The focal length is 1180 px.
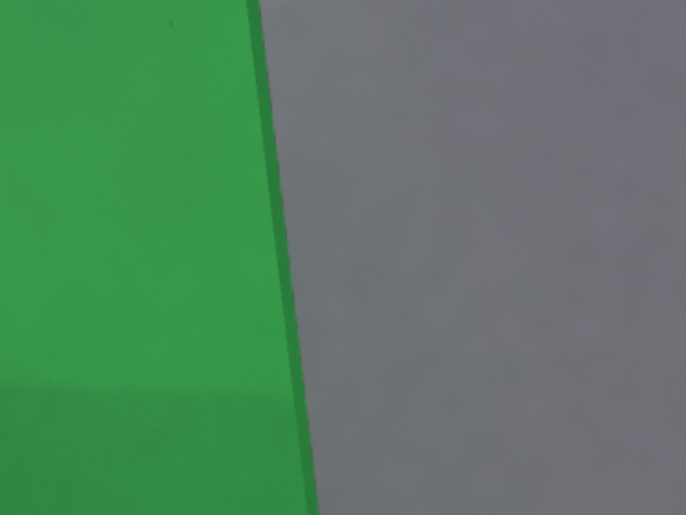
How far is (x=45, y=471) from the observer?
0.230 meters

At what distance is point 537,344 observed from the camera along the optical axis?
107.6 cm

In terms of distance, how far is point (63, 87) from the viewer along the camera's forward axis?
0.698 feet

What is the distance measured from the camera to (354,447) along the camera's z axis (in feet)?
3.574

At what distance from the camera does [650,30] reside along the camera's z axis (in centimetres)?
101.4

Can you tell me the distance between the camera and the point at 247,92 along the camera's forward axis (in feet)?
0.705

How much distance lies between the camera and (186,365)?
8.91 inches

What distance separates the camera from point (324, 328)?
3.480 feet

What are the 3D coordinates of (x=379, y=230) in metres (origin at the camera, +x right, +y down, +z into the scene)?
(0.032, -0.023, 1.042)

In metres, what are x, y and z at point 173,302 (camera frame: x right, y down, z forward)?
(-0.032, 0.009, 0.223)

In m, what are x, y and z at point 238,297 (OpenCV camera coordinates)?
(-0.020, 0.007, 0.224)

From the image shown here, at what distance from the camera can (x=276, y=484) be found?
23.3 centimetres
